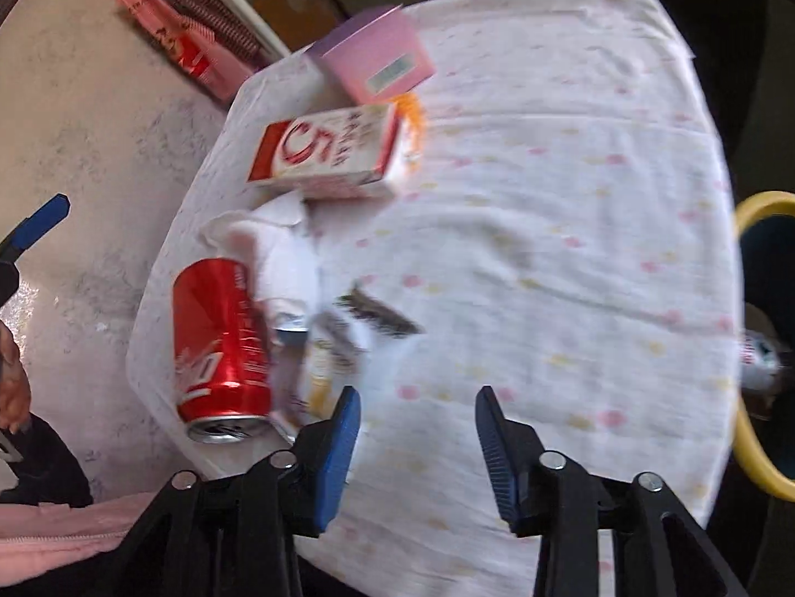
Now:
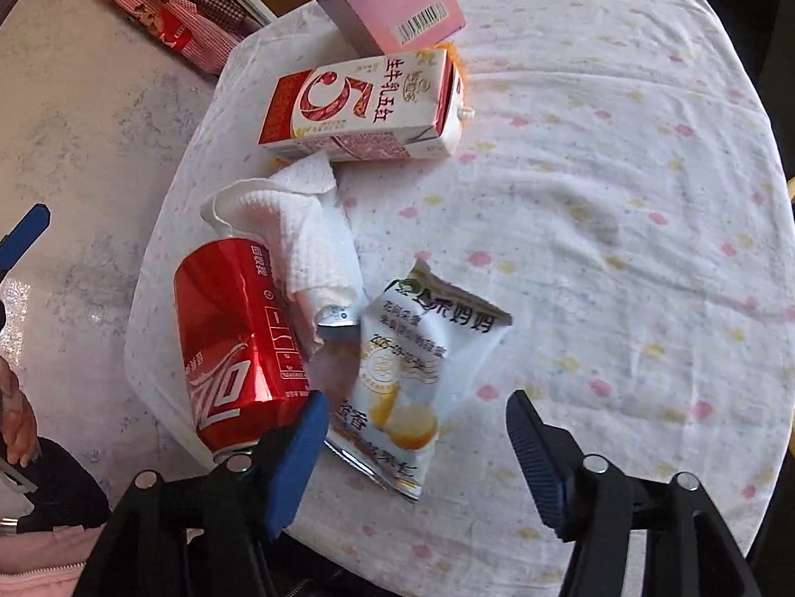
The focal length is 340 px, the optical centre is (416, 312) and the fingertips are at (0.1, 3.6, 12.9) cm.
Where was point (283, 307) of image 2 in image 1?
[254, 315]
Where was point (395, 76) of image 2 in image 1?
[352, 128]
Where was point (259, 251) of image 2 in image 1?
[239, 269]
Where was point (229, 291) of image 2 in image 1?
[213, 300]
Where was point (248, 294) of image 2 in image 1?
[227, 303]
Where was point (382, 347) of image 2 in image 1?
[322, 348]
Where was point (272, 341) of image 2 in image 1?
[241, 340]
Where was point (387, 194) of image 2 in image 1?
[348, 227]
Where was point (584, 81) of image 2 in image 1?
[526, 122]
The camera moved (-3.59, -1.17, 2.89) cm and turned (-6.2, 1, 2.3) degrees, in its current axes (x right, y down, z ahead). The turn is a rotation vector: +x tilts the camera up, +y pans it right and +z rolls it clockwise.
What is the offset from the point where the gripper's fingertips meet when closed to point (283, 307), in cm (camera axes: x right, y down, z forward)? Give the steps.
Match in image 1: (254, 315)
Lens distortion: too large to triangulate
Estimated depth ≈ 15.9 cm
Right of the camera ≈ -6.6 cm
Down from the camera ≈ -0.3 cm
From the fingertips = (right, down, depth) - fingertips = (-6.6, -0.3, 15.9) - (0.1, 3.6, 12.9) = (-6.7, -3.9, 3.0) cm
Between the fingers? no
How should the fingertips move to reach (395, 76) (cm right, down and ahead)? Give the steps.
Match in image 1: (352, 128)
Lens distortion: too large to triangulate
Estimated depth ≈ 14.1 cm
Right of the camera ≈ -1.1 cm
Down from the camera ≈ -11.9 cm
From the fingertips = (right, down, depth) - fingertips = (-1.1, -11.9, 14.1) - (0.1, 3.6, 12.9) = (-1.2, -15.5, 1.2) cm
Between the fingers? no
